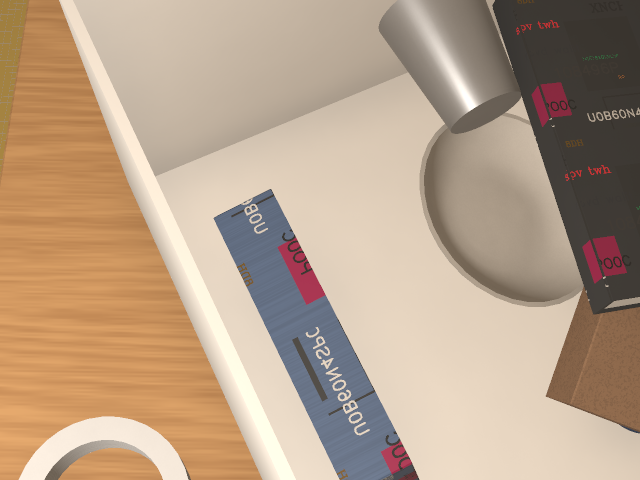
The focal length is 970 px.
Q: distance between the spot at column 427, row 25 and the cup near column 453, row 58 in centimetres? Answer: 2.4
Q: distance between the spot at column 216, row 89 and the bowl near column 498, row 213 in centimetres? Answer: 19.5
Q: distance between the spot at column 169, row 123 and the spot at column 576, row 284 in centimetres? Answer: 27.5
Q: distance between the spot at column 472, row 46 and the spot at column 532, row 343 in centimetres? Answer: 20.3
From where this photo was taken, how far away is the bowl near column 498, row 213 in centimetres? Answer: 60.3
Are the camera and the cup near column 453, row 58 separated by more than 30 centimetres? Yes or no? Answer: yes
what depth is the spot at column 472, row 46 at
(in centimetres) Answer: 54.9
